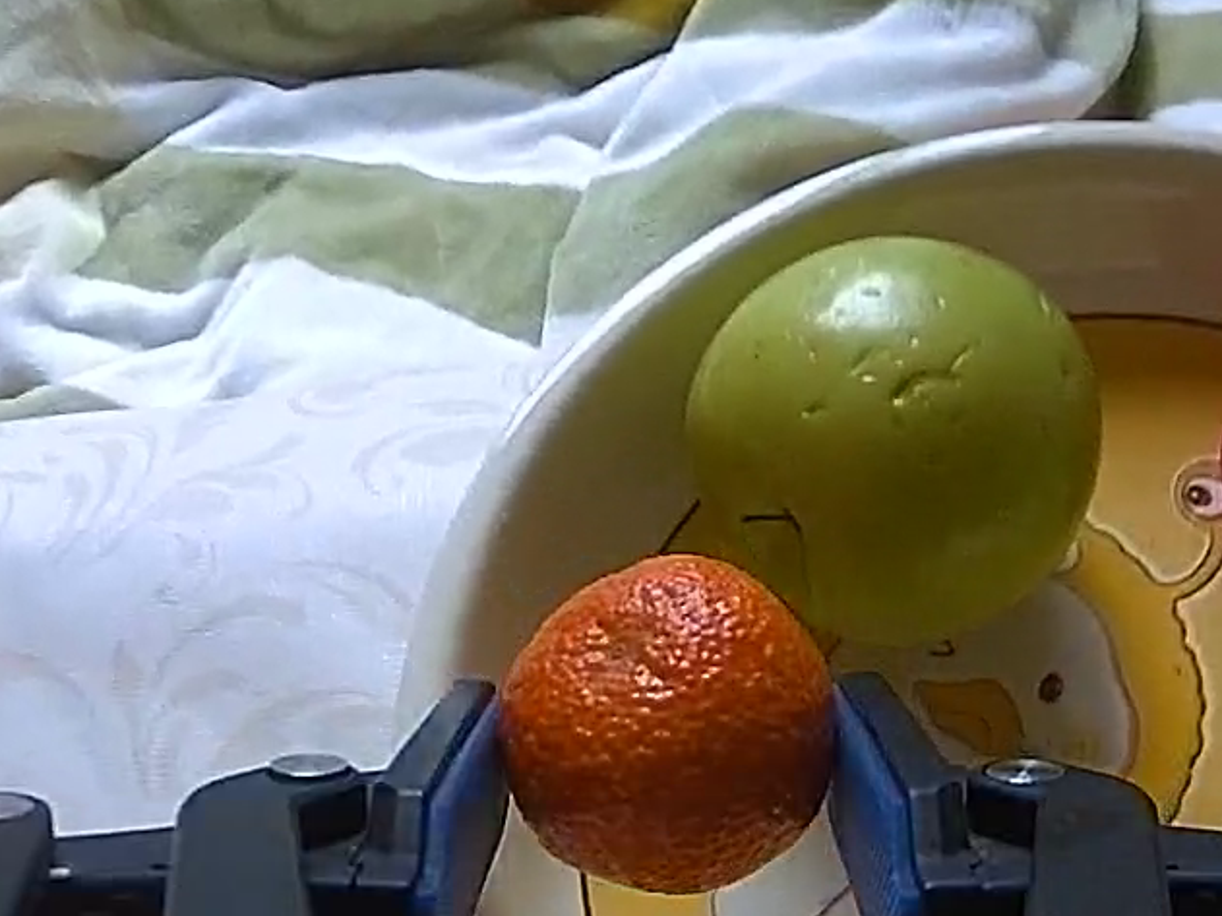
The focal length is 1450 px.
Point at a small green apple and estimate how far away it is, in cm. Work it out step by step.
Location: (889, 419)
Endpoints: (695, 483), (1099, 397)
Span in the image = sqrt((1099 - 695)**2 + (483 - 397)**2) = 413 px
Physical span ~ 5.3 cm
Depth = focal length * physical span / span in the image = 1450 * 5.3 / 413 = 18.6 cm
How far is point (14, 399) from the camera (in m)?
0.489
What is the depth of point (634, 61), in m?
0.551
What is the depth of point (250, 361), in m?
0.460
